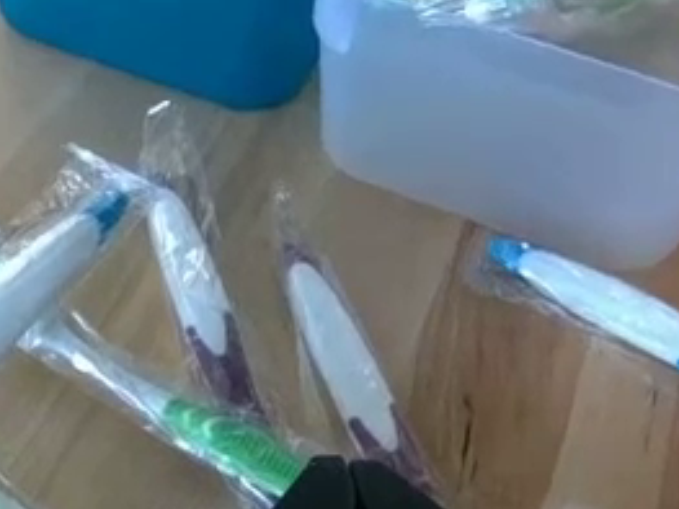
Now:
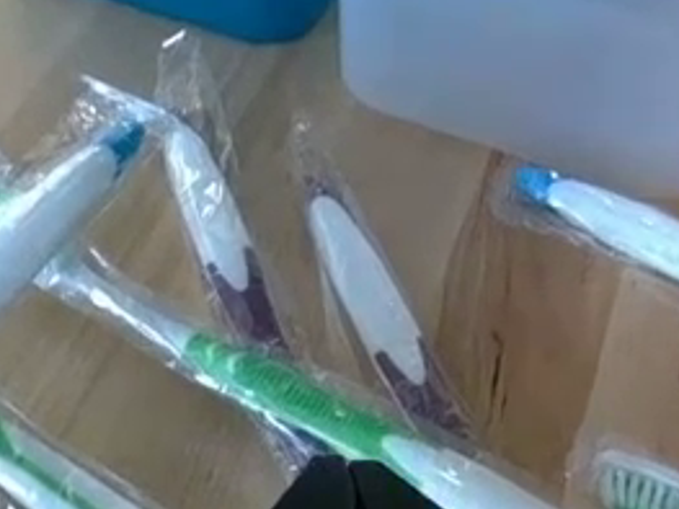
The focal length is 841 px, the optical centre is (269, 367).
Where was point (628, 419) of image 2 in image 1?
[594, 489]
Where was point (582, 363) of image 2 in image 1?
[550, 431]
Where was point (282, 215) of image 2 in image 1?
[260, 282]
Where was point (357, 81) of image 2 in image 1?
[337, 151]
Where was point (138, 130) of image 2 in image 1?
[122, 199]
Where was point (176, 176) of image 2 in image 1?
[159, 241]
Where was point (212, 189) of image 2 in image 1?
[193, 255]
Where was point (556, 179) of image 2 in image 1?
[527, 250]
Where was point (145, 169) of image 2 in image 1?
[129, 236]
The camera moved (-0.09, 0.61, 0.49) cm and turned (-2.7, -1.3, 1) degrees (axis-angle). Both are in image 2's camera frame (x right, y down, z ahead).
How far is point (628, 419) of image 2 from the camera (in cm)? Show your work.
Match in image 1: (594, 489)
Lens distortion: small
Corrected for the turn = (594, 489) rotated by (2.7, 1.3, -1) degrees = (616, 444)
Parallax in y = 444 - 419 = 25 px
Pixels from centre = 444 - 367 = 77 px
Depth = (focal length · move down - pixels from centre · move ahead) / parallax = (841 · 0.61 - 77 · 0.49) / 25 = (513.01 - 37.73) / 25 = 475.28 / 25 = 19.0 cm
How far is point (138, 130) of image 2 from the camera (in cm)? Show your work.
Match in image 1: (122, 199)
Lens distortion: small
Corrected for the turn = (122, 199) rotated by (2.7, 1.3, -1) degrees = (137, 161)
Parallax in y = 161 - 130 = 31 px
Pixels from centre = 161 - 367 = -206 px
Depth = (focal length · move down - pixels from centre · move ahead) / parallax = (841 · 0.61 - (-206) · 0.49) / 31 = (513.01 - (-100.94)) / 31 = 613.95 / 31 = 19.8 cm
